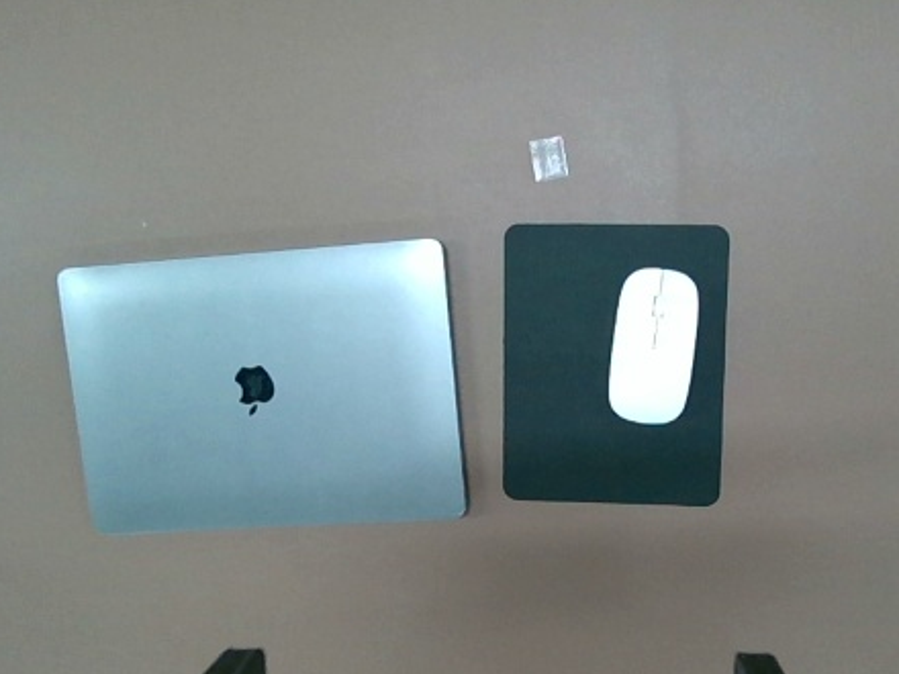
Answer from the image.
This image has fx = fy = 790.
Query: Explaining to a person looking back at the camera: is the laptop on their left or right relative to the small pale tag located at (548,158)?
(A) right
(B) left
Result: A
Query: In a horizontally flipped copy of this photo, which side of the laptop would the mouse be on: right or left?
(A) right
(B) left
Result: B
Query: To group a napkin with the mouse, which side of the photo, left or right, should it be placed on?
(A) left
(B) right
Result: B
